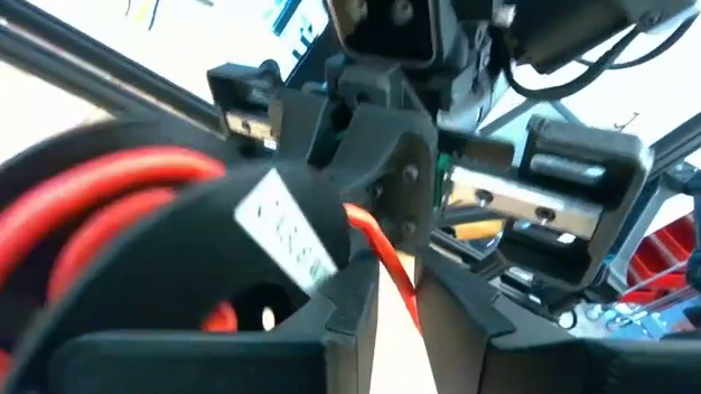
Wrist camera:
Pixel 12,55 farther than pixel 444,279 by (millimeters)? Answer in a sentence. -> Pixel 12,55 sits 231 mm further back.
I'd like the distance from the camera to pixel 211,113. Use millimeters. Answer in a sentence. -> It's roughly 412 mm from the lens.
How far back from the lens is pixel 587,242 (millimeters)? Answer in a sentence. -> The depth is 116 mm.
Is pixel 424,147 further back in the scene than pixel 121,82? Answer yes or no. -> no
